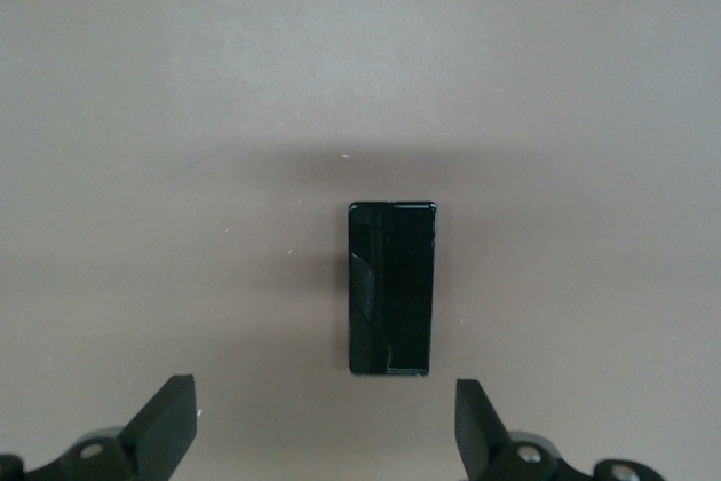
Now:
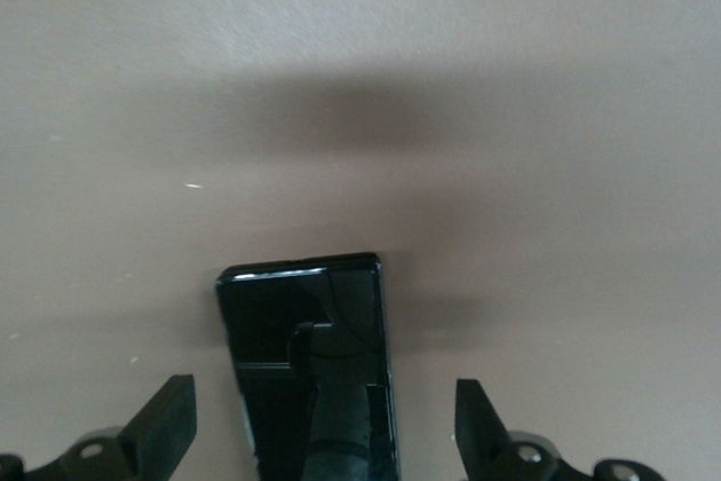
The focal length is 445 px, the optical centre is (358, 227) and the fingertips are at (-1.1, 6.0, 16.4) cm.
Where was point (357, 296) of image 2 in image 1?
[422, 223]
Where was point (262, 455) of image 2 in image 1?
[352, 329]
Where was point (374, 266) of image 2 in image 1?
[432, 206]
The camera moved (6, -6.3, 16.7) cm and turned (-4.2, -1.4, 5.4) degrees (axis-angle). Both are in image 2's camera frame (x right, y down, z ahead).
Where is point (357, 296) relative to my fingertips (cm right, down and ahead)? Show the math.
In image 1: (422, 223)
Lens distortion: small
Corrected for the turn = (422, 223) rotated by (4.2, 1.4, -5.4) degrees = (431, 184)
Parallax in y = 184 - 296 = -112 px
Pixels from centre = 184 - 227 = -43 px
Depth = (focal length * move down - pixels from centre * move ahead) / parallax = (445 * (-6.3) - (-43) * 16.7) / (-112) = (-2803.5 - (-718.1)) / (-112) = -2085.4 / (-112) = 18.6 cm
Right of the camera = (x - centre x) * depth / focal length = (357 - 358) * 18.6 / 445 = 0.0 cm
Down from the camera = (y - centre y) * depth / focal length = (296 - 227) * 18.6 / 445 = 2.9 cm
From the fingertips = (right, down, depth) - fingertips = (0.0, 2.9, 18.6) - (-1.1, 6.0, 16.4) = (1.1, -3.1, 2.2) cm
Between the fingers? no
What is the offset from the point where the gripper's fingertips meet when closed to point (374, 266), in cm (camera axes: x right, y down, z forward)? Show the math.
In image 1: (432, 206)
Lens distortion: small
Corrected for the turn = (432, 206) rotated by (4.2, 1.4, -5.4) degrees = (440, 166)
Parallax in y = 166 - 266 = -100 px
Pixels from centre = 166 - 227 = -61 px
Depth = (focal length * move down - pixels from centre * move ahead) / parallax = (445 * (-6.3) - (-61) * 16.7) / (-100) = (-2803.5 - (-1018.7)) / (-100) = -1784.8 / (-100) = 17.8 cm
Right of the camera = (x - centre x) * depth / focal length = (374 - 358) * 17.8 / 445 = 0.6 cm
Down from the camera = (y - centre y) * depth / focal length = (266 - 227) * 17.8 / 445 = 1.6 cm
From the fingertips = (right, down, depth) - fingertips = (0.6, 1.6, 17.8) - (-1.1, 6.0, 16.4) = (1.7, -4.4, 1.4) cm
Between the fingers? no
